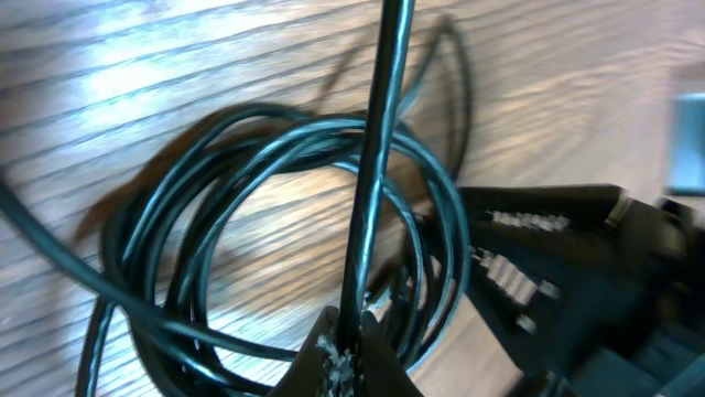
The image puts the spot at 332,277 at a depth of 0.17 m.
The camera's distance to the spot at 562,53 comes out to 0.26 m.
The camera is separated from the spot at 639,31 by 0.35 m.
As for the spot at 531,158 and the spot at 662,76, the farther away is the spot at 662,76.
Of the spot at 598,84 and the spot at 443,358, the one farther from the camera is the spot at 598,84.
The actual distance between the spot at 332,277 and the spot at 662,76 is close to 0.54 m.
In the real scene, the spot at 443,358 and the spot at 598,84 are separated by 0.28 m, point to point.
